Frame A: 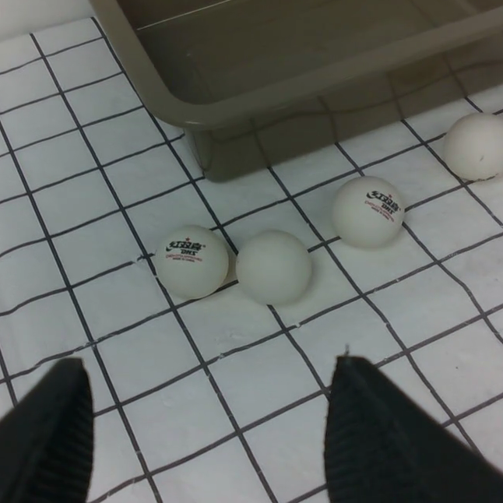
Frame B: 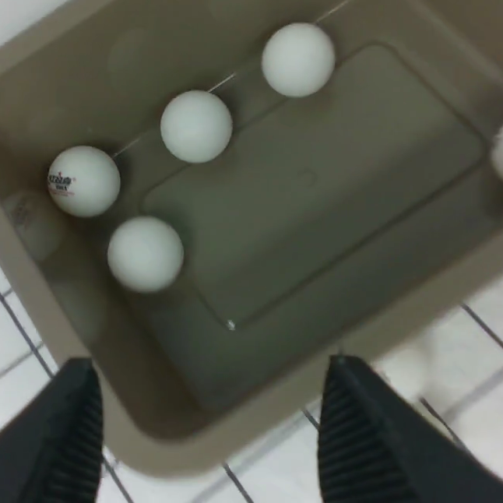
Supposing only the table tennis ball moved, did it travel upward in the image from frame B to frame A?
no

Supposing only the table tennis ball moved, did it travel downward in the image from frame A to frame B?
no

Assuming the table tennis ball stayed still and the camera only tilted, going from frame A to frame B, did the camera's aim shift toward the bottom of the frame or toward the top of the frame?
toward the bottom of the frame

